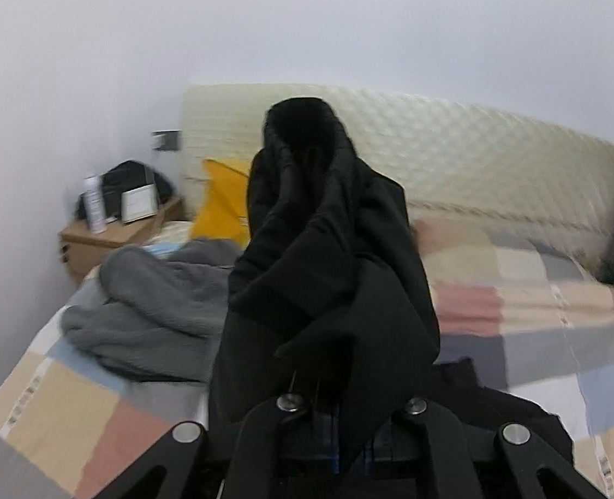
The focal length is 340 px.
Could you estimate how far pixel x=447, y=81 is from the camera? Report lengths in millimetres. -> Roughly 945 millimetres from the viewpoint.
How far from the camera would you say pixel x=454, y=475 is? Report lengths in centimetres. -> It's 4.9 centimetres away.
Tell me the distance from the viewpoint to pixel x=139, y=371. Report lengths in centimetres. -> Close to 56.3 centimetres.
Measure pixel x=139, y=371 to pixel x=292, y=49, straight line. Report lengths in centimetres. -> My estimate is 105.2 centimetres.
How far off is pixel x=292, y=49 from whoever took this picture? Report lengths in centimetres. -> The depth is 101.2 centimetres.
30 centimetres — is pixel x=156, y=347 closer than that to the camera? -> Nope.
